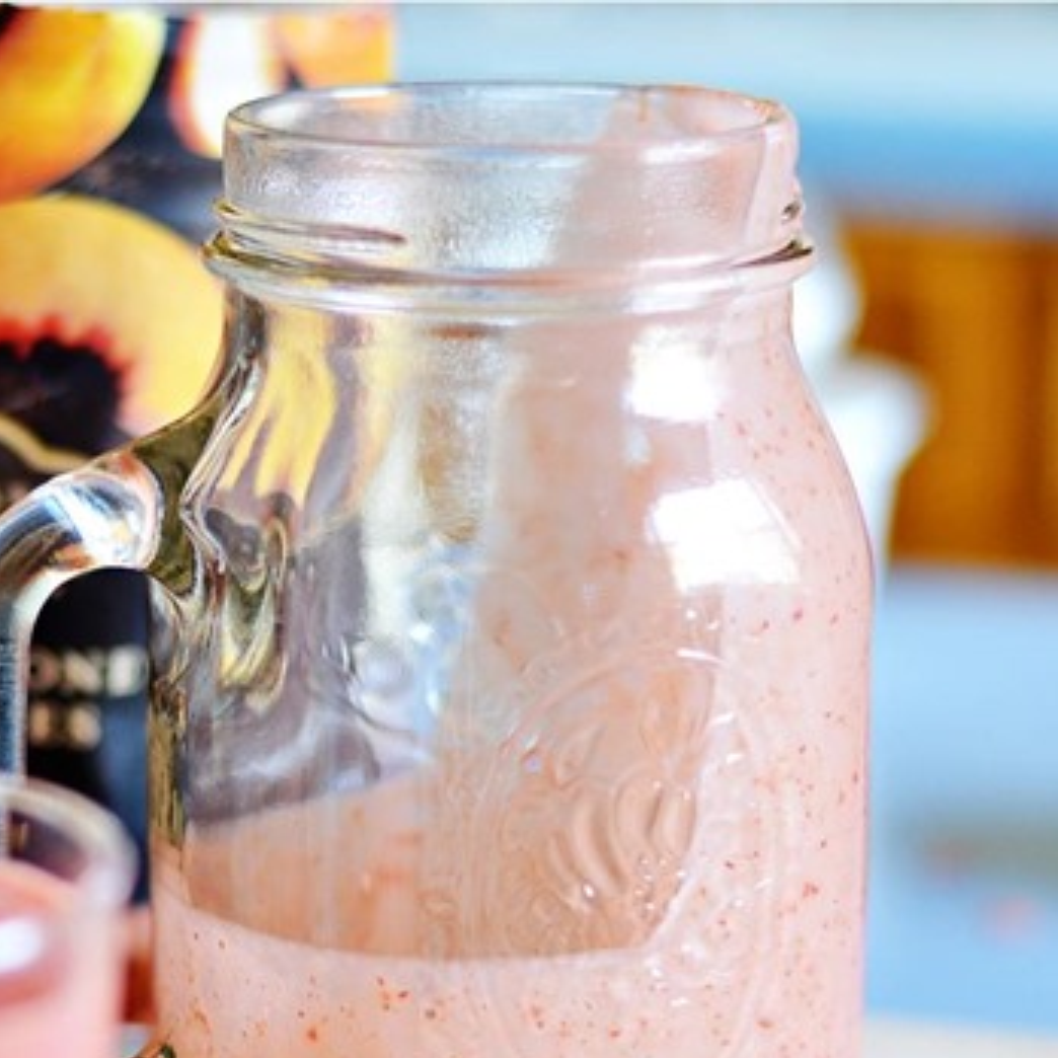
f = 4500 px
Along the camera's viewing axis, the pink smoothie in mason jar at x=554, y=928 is 488 mm out.
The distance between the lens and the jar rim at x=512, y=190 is 480 mm.
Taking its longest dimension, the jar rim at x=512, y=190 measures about 62 mm.
